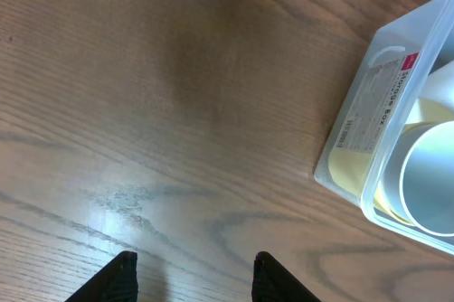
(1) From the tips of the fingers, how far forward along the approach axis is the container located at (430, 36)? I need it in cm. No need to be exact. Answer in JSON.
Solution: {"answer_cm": 14}
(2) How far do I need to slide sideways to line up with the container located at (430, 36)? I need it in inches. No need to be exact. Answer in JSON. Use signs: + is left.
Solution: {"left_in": -6}
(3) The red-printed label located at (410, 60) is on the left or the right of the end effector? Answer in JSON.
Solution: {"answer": "right"}
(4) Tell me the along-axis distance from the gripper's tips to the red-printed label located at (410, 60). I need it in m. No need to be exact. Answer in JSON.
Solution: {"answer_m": 0.15}
